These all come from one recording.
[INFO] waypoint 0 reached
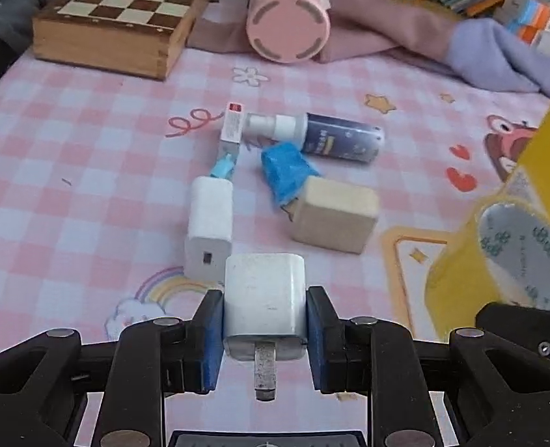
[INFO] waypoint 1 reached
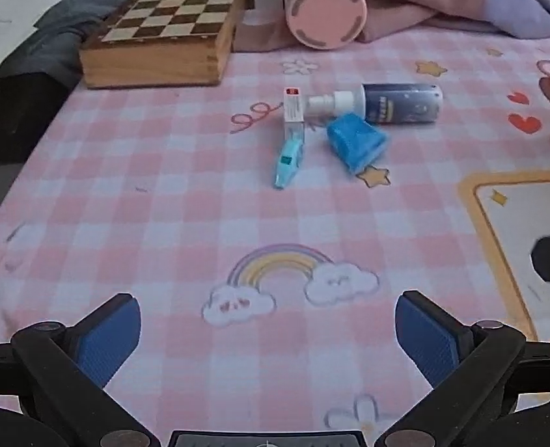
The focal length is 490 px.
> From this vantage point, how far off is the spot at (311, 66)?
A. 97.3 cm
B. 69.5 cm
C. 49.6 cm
C
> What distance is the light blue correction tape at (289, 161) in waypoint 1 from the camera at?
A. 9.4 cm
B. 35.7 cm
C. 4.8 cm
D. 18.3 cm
B
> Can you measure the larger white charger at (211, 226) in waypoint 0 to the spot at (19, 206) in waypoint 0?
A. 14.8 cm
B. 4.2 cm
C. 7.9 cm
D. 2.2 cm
A
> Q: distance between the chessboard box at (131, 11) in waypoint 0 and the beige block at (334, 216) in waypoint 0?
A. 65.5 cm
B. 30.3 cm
B
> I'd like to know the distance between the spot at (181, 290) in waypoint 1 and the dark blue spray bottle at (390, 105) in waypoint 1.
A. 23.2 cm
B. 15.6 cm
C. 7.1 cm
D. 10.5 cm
A
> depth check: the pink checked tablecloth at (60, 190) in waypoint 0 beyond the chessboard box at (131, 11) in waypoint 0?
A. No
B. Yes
A
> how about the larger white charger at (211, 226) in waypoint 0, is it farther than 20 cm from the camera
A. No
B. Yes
B
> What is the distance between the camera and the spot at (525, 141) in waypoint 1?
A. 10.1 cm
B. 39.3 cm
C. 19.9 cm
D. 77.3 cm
B
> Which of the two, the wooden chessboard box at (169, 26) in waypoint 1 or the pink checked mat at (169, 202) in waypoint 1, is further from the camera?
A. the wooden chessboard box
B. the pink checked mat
A
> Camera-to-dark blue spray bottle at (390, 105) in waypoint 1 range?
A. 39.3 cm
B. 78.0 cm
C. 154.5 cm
A
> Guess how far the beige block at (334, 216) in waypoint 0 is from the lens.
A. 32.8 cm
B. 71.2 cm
A
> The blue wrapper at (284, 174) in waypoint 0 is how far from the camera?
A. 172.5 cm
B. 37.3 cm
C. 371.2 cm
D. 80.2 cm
B
